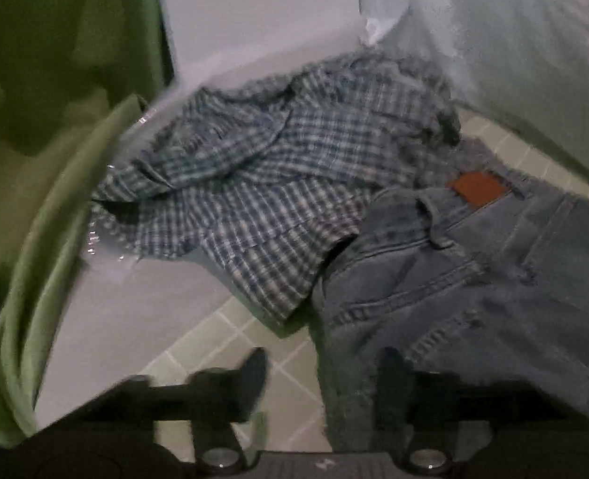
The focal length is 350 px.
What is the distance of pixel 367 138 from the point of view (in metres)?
0.278

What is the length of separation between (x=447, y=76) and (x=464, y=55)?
56 mm

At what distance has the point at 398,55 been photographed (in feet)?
1.272

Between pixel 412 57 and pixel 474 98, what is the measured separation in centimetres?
16.9

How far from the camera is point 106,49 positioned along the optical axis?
0.348m

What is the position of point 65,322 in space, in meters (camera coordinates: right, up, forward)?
(-0.181, -0.059, 0.223)

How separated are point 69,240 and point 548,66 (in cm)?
59.7

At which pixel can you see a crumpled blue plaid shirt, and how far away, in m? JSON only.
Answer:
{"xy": [278, 176], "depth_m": 0.290}

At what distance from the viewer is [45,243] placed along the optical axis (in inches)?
8.91

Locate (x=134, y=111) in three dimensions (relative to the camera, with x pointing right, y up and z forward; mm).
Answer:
(-187, 150, 355)

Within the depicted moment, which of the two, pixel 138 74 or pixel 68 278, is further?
pixel 138 74

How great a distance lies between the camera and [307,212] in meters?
0.256

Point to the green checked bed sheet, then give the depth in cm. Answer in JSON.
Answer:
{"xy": [212, 354], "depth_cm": 21.2}

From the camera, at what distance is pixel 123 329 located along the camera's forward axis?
0.731ft

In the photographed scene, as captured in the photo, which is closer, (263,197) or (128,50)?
(263,197)

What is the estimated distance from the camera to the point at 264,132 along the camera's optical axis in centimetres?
30.7

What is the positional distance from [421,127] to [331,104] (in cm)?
9.3

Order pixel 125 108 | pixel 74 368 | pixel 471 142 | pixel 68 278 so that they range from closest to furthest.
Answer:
1. pixel 74 368
2. pixel 68 278
3. pixel 125 108
4. pixel 471 142

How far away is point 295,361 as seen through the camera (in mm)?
208
